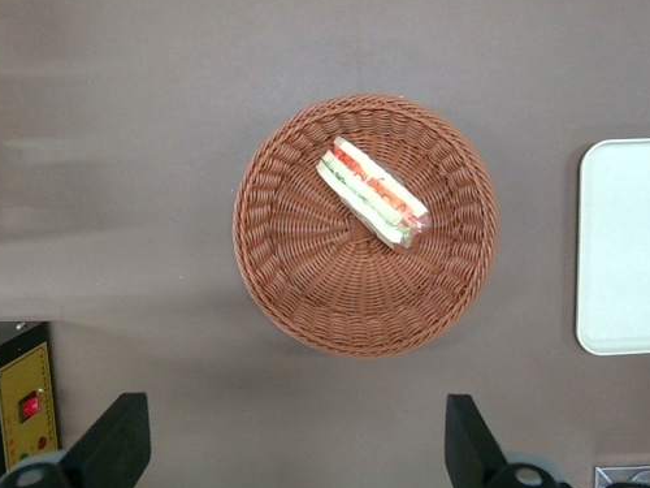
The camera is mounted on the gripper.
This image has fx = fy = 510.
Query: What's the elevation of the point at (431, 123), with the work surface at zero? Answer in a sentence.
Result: Measured up from the work surface, the point at (431, 123) is at 5.6 cm.
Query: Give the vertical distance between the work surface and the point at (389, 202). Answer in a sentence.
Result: Relative to the work surface, the height of the point at (389, 202) is 11.1 cm.
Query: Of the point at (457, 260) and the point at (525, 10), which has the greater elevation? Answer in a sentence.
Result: Of the point at (457, 260) and the point at (525, 10), the point at (457, 260) is higher.
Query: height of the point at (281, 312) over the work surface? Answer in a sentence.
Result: Measured up from the work surface, the point at (281, 312) is at 4.8 cm.
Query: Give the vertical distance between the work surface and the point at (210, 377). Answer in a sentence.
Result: Measured up from the work surface, the point at (210, 377) is at 0.0 cm.
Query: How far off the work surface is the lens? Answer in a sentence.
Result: The lens's height over the work surface is 61.2 cm.
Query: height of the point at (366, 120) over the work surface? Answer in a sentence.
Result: The point at (366, 120) is 3.6 cm above the work surface.
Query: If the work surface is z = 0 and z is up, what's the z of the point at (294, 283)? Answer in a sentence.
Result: The point at (294, 283) is 1.5 cm above the work surface.
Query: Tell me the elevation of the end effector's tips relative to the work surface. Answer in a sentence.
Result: To bring its tips level with the work surface, the hand must descend 45.6 cm.
